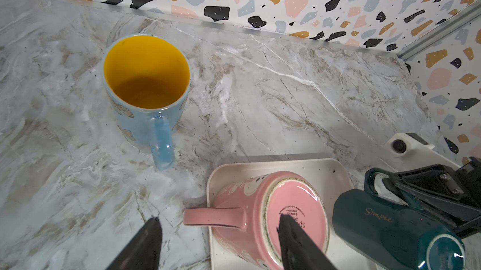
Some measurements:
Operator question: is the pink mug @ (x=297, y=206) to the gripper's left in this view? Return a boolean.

False

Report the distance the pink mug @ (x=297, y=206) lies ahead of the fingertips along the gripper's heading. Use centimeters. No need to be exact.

7 cm

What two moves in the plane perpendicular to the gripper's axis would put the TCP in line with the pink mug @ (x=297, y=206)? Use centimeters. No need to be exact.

Right by 7 cm, down by 7 cm

